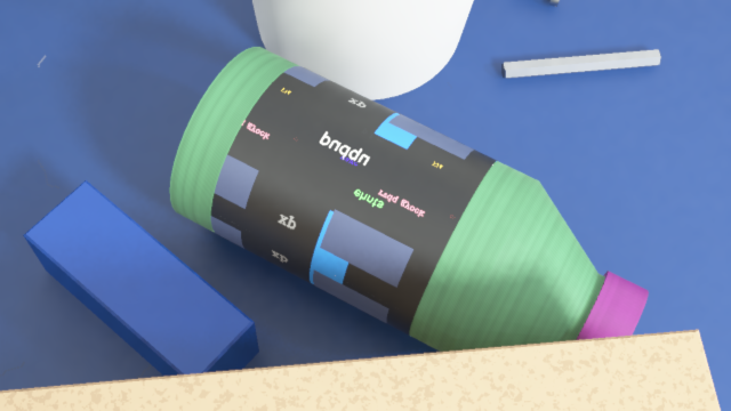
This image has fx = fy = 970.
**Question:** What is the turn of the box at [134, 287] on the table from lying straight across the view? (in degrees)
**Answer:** 40 degrees.

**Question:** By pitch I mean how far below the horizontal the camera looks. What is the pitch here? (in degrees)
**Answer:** 63 degrees.

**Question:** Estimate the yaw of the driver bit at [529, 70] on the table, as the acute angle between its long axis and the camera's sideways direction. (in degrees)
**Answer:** 7 degrees.

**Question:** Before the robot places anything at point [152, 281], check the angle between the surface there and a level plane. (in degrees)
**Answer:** 0 degrees.

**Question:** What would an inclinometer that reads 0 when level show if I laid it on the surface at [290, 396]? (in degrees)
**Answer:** 0 degrees.

